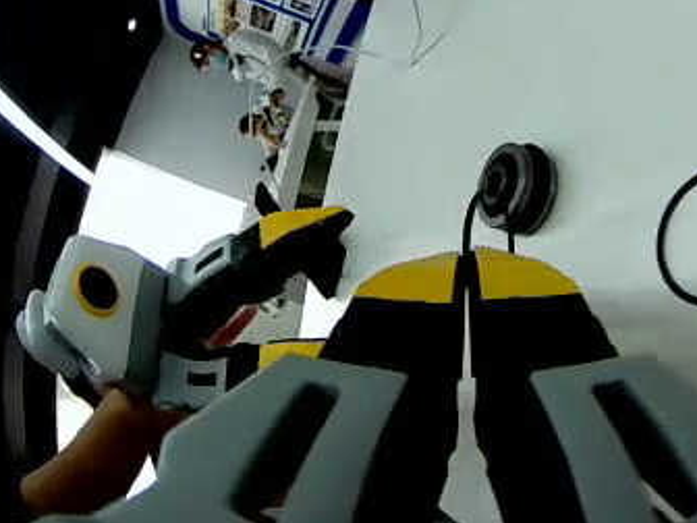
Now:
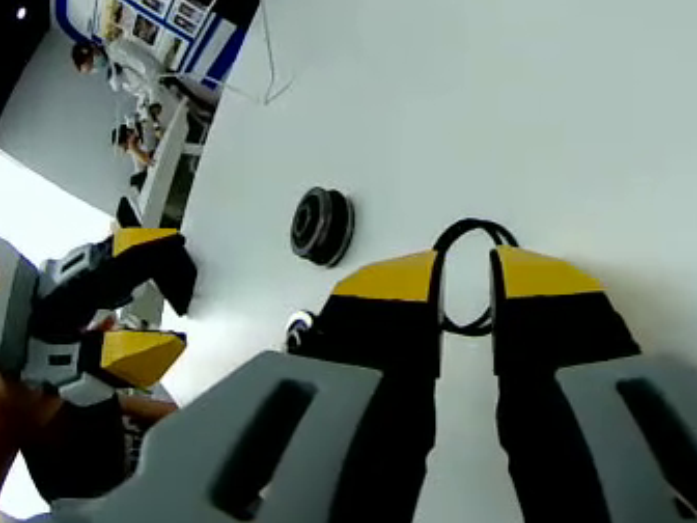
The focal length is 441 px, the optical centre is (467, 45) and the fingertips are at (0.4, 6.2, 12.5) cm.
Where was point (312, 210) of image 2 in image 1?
[507, 171]
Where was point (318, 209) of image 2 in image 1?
[515, 168]
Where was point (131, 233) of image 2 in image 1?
[279, 219]
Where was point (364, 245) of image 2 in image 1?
[573, 208]
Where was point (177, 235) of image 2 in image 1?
[343, 214]
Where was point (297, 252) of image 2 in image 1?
[488, 222]
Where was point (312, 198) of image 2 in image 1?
[504, 156]
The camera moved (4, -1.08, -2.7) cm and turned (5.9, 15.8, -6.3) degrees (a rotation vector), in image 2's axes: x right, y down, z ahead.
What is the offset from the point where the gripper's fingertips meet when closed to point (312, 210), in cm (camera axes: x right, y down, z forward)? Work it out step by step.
In image 1: (507, 171)
Lens distortion: too large to triangulate
Depth by eye ≈ 21.1 cm
Right of the camera ≈ -8.2 cm
Down from the camera ≈ 8.7 cm
From the fingertips = (right, down, depth) − fingertips = (-8.2, 8.7, 21.1) − (0.4, 6.2, 12.5) = (-8.6, 2.5, 8.6) cm
Between the fingers? no
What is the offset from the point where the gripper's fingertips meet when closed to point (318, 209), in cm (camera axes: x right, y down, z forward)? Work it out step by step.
In image 1: (515, 168)
Lens distortion: too large to triangulate
Depth by eye ≈ 21.2 cm
Right of the camera ≈ -7.9 cm
Down from the camera ≈ 8.7 cm
From the fingertips = (right, down, depth) − fingertips = (-7.9, 8.7, 21.2) − (0.4, 6.2, 12.5) = (-8.3, 2.5, 8.7) cm
Between the fingers? no
